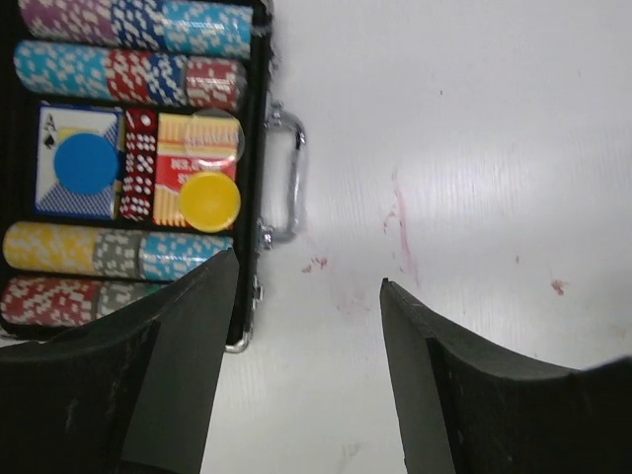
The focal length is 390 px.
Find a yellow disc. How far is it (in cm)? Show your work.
Pixel: (209, 197)
Edges: (180, 202), (240, 202)
Size in the image = 240 - 180 = 60 px
Physical size ≈ 4.9 cm
Distance = focal length * physical size / size in the image = 390 * 4.9 / 60 = 31.9 cm
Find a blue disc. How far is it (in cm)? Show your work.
Pixel: (86, 160)
Edges: (54, 163), (118, 163)
Size in the image = 118 - 54 = 64 px
Physical size ≈ 5.1 cm
Distance = focal length * physical size / size in the image = 390 * 5.1 / 64 = 31.1 cm
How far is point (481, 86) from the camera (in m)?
0.359
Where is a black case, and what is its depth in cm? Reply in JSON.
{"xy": [21, 104], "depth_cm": 30.2}
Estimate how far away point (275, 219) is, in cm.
34.9
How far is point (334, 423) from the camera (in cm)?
36.0
